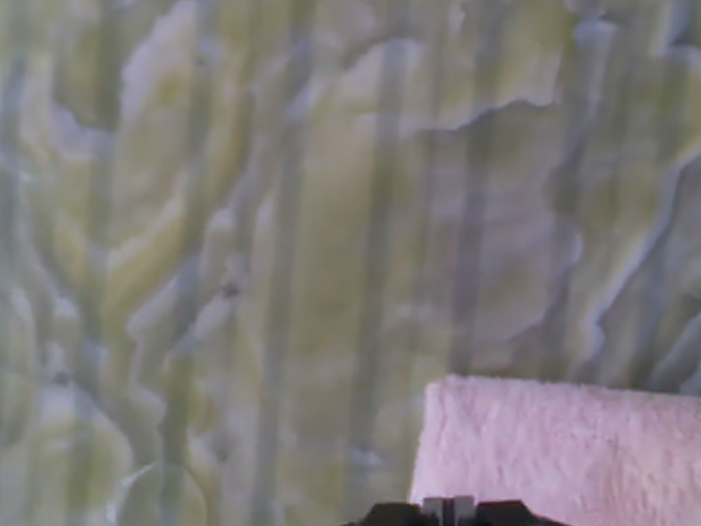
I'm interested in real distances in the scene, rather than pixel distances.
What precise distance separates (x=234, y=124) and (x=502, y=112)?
114 mm

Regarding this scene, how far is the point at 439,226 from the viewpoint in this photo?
39.0 cm

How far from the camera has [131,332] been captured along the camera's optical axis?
1.344 ft

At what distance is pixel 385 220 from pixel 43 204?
144 mm

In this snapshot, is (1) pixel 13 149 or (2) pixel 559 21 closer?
(2) pixel 559 21

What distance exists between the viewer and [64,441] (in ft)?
1.366

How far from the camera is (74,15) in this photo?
0.403m

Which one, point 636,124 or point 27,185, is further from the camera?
point 27,185

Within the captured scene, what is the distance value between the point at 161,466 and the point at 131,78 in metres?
0.166

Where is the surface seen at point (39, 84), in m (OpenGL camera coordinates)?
(-0.129, 0.075, -0.407)

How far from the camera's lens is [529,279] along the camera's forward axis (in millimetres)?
387

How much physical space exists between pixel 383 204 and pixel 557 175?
0.248 feet

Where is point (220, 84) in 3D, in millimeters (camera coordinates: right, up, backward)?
(-54, 75, -398)

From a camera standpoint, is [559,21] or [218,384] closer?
[559,21]

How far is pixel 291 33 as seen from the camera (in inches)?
15.46

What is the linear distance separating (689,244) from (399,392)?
0.140m

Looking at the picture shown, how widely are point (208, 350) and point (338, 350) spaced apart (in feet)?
0.183

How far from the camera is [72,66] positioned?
405mm

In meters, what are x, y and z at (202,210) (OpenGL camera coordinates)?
(-0.062, 0.023, -0.402)

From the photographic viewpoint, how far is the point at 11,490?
1.381 feet

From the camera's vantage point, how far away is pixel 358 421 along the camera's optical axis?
40.0cm
